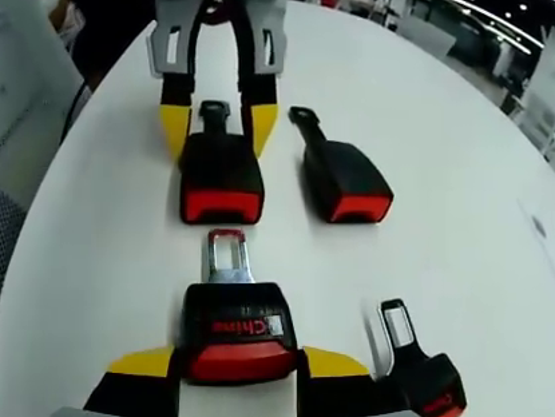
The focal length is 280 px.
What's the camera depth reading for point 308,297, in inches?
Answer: 6.3
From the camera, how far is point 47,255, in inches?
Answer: 5.1
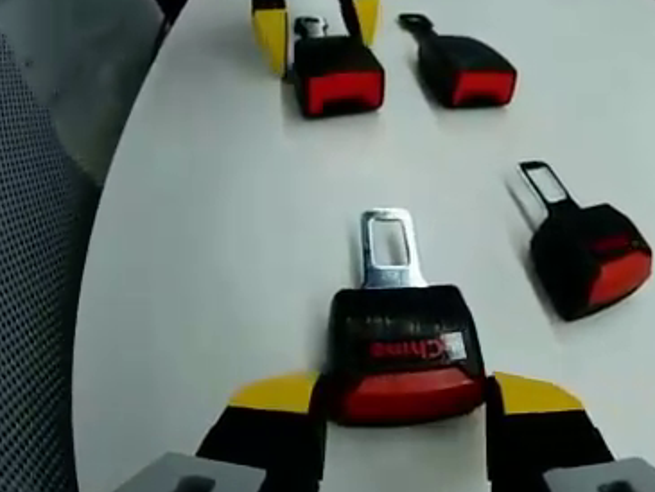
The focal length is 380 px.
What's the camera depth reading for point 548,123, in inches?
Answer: 8.8
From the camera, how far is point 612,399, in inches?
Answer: 4.7
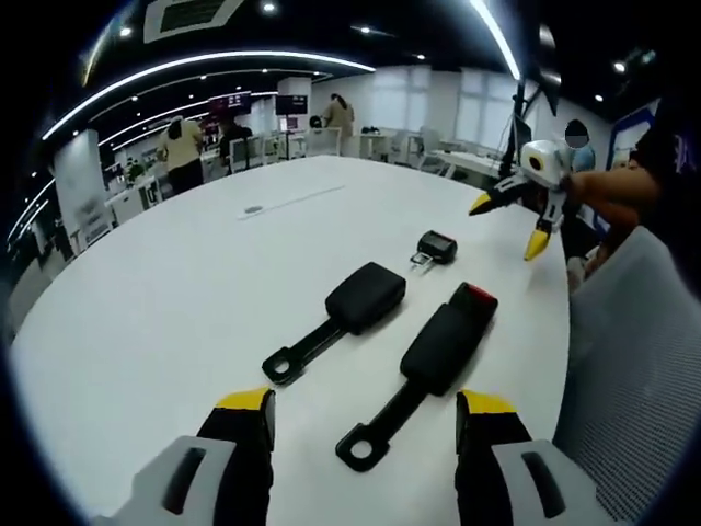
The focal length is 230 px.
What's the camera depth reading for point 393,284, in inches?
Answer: 8.9
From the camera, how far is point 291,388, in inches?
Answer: 6.6
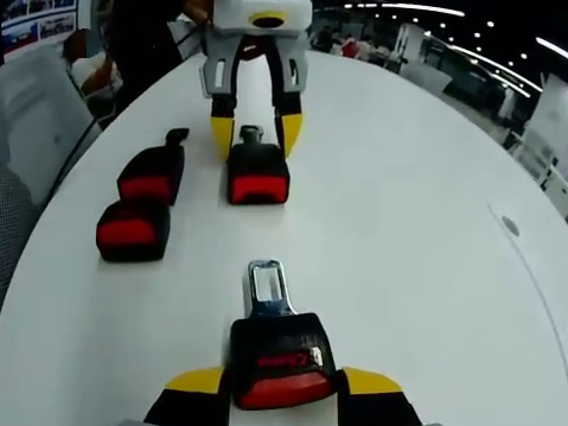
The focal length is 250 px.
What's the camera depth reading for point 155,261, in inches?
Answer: 6.3
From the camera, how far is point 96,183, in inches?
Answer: 8.5
